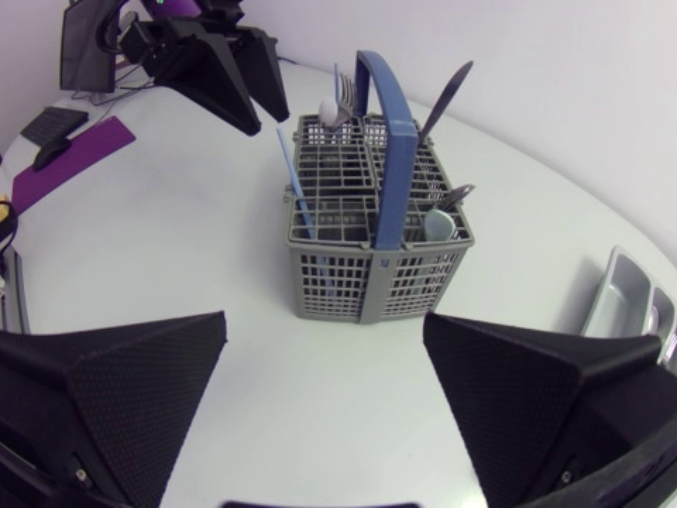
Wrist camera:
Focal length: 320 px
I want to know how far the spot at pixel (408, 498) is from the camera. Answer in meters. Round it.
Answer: 0.21 meters
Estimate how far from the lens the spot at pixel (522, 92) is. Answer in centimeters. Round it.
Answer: 52 centimeters
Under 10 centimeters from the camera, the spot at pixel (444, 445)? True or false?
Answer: false
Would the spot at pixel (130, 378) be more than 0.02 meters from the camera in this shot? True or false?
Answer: true
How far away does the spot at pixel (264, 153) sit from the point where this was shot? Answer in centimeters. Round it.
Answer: 52 centimeters
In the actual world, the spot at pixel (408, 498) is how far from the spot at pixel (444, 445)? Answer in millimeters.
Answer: 60 millimeters
